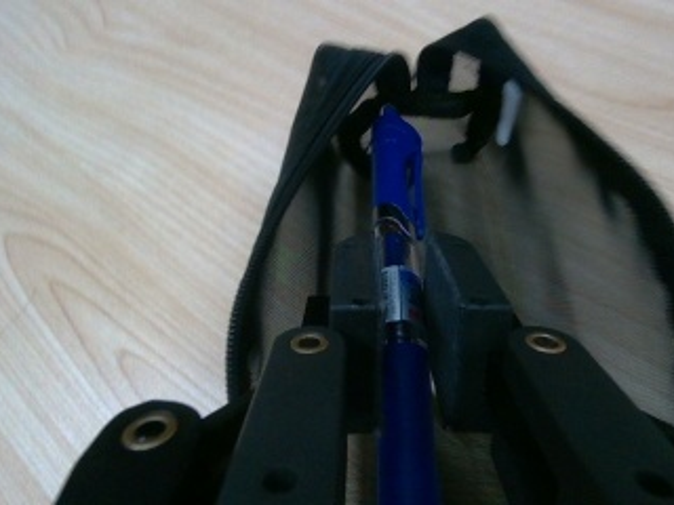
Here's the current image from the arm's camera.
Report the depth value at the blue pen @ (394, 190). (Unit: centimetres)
approx. 14.5 cm

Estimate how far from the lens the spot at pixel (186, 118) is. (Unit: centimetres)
approx. 23.1 cm

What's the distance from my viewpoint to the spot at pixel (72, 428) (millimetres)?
approx. 168 mm

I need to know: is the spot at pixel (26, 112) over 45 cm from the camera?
no

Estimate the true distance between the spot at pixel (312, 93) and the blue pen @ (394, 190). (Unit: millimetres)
approx. 39 mm

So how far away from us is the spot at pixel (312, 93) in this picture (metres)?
approx. 0.137 m

